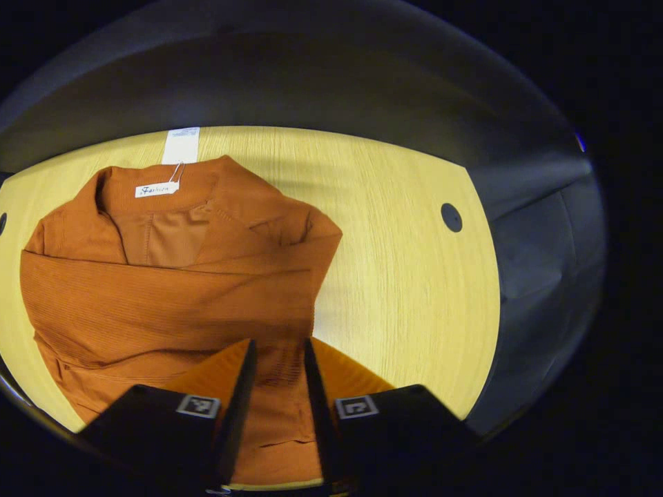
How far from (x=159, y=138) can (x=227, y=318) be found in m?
0.281

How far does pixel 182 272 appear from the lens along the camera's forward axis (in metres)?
0.170

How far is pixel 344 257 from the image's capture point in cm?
24.7

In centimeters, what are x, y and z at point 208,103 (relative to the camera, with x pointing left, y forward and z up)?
(12.9, 17.5, 19.6)

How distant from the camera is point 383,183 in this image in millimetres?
291

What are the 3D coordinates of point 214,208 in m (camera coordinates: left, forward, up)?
(0.116, 0.196, 0.048)

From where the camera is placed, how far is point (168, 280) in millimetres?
162

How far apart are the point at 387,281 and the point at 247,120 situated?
0.290 meters

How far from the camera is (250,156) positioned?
0.233 meters

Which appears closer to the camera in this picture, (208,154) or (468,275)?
(208,154)

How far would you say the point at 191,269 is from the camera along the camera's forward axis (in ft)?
0.575

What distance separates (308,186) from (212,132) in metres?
0.157

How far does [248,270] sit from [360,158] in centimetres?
22.6

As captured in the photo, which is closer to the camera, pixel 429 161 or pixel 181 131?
pixel 181 131

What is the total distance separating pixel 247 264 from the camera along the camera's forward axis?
195mm

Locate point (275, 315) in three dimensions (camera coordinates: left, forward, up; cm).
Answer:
(5.0, 19.1, -7.1)

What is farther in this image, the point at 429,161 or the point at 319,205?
the point at 429,161

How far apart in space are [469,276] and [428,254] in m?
0.109

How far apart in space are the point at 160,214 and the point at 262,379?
0.220 meters

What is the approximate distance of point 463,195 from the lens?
0.360m

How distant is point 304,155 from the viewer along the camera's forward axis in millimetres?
257

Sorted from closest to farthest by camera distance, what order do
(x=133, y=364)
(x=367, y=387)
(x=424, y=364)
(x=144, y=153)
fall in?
(x=367, y=387) < (x=133, y=364) < (x=144, y=153) < (x=424, y=364)

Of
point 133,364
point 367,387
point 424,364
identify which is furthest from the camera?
point 424,364
